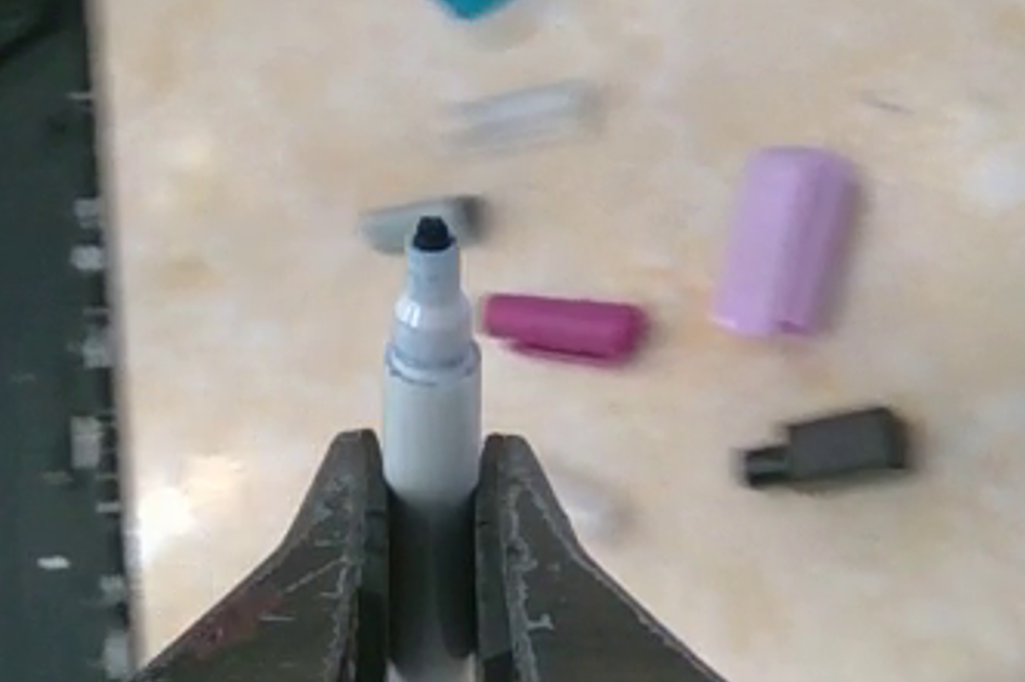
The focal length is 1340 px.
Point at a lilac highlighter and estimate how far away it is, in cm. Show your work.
Pixel: (794, 195)
Endpoints: (767, 334), (808, 150)
Apparent size = √((808 - 767)² + (334 - 150)²) = 189 px
True size ≈ 4.1 cm
Distance = focal length × true size / apparent size = 1340 × 4.1 / 189 = 29.1 cm
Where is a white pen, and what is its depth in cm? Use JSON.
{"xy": [430, 362], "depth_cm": 11.8}
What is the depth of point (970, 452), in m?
0.262
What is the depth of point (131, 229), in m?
0.417
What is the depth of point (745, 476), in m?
0.277
